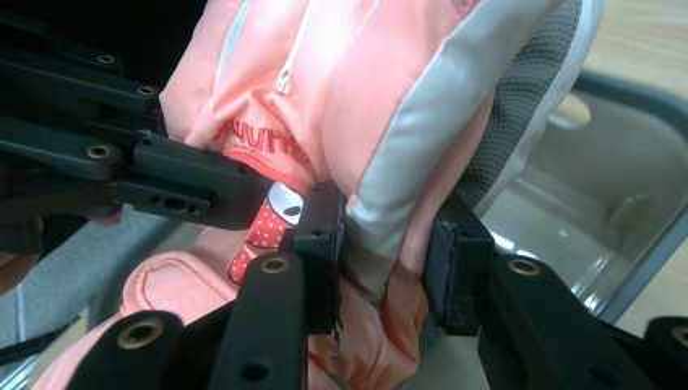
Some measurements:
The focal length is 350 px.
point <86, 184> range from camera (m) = 0.086
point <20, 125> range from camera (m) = 0.087
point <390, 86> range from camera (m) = 0.068
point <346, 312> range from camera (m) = 0.088
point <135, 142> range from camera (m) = 0.118
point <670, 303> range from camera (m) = 0.181
